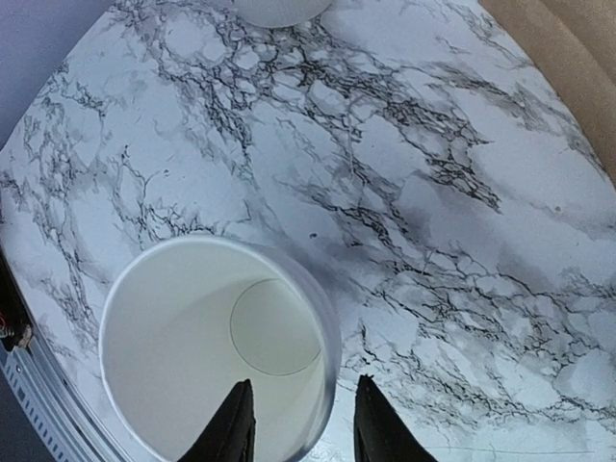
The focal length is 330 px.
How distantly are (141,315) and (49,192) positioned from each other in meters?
0.310

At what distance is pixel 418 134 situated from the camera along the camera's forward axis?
9.55 inches

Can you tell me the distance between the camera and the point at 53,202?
0.306 m

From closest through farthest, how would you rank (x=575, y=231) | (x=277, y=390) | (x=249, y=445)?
(x=249, y=445) < (x=277, y=390) < (x=575, y=231)

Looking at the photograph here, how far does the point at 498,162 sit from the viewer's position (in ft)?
0.743

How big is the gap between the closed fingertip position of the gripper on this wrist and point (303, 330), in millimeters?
93

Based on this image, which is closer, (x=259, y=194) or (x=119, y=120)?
(x=259, y=194)

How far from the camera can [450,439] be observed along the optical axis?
19.7 cm

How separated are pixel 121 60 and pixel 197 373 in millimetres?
365

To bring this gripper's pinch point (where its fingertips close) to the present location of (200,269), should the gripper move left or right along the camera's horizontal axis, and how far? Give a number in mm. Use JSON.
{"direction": "left", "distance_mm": 42}

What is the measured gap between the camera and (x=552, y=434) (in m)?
0.178

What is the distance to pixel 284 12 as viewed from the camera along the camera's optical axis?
26.4 centimetres

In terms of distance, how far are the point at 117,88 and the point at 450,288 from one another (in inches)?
15.18

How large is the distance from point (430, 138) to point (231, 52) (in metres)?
0.204

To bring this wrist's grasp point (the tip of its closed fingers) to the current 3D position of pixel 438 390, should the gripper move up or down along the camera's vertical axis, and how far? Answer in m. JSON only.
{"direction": "down", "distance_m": 0.065}

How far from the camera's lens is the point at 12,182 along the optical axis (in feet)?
1.097

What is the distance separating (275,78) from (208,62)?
79 millimetres

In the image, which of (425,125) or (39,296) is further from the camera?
(39,296)

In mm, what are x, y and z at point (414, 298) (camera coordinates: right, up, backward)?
(81, -50, -223)

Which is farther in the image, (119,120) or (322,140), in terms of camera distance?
(119,120)

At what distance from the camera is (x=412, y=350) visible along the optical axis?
0.710 ft

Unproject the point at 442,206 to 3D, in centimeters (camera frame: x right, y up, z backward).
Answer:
(10.5, 1.6, -23.0)

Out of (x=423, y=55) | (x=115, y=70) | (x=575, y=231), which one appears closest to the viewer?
(x=575, y=231)

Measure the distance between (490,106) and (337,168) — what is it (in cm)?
14.4

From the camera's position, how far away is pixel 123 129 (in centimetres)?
30.0

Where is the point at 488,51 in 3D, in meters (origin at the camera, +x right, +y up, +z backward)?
(0.174, 0.163, -0.243)

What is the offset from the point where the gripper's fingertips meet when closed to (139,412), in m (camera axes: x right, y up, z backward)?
(-0.063, -0.019, -0.010)
